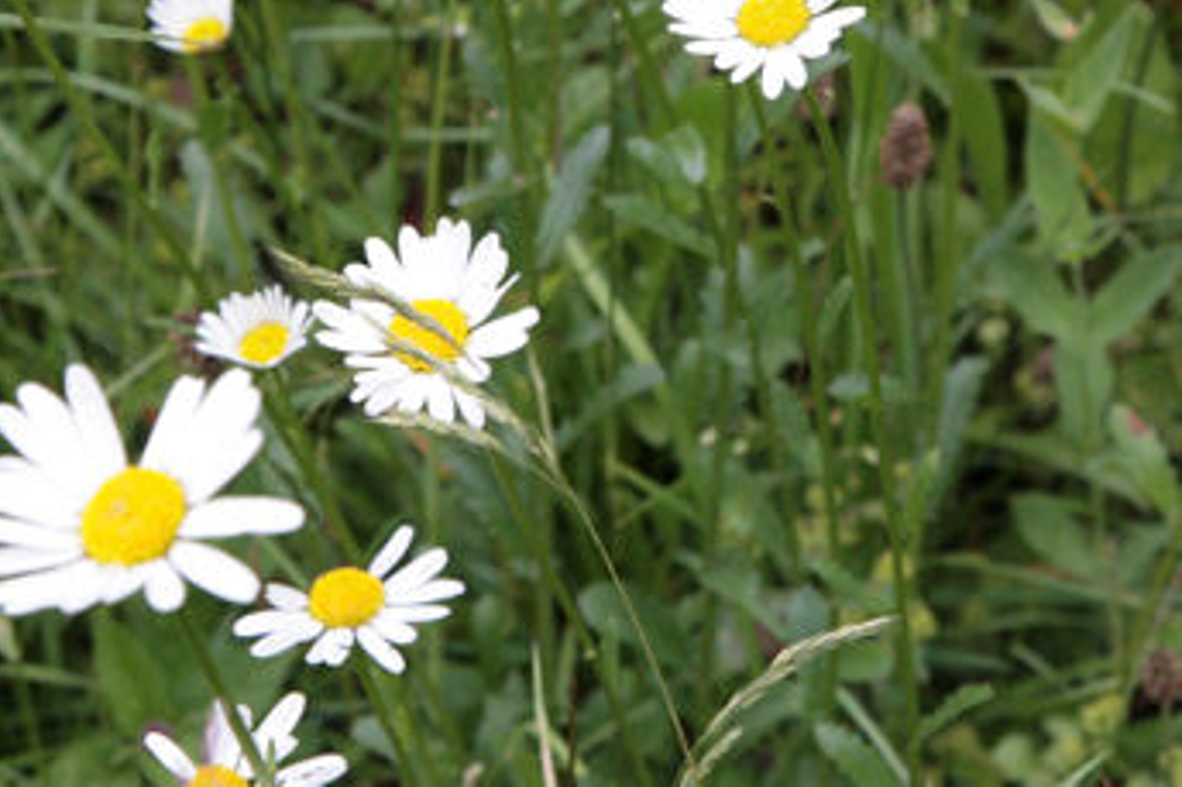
Measured in 3D, the distance from the white daisy flower @ (115, 500) to the yellow disc floret @ (132, 517) is 4mm.
A straight line from the point at (125, 496) to the broad green leaf @ (1056, 194) would be 325mm long.
distance from the point at (104, 335) to the point at (15, 510) is roughly 323mm
The camera depth at the white daisy flower @ (115, 500) is 409mm.
Between the yellow disc floret @ (132, 517) and the broad green leaf @ (1056, 194), the lens is nearest to the yellow disc floret.
Between the point at (1159, 170) and the point at (15, 510), the object deeper in the scene is the point at (1159, 170).
Measured from the camera, the closer of the point at (125, 496) and the point at (104, 335) is the point at (125, 496).
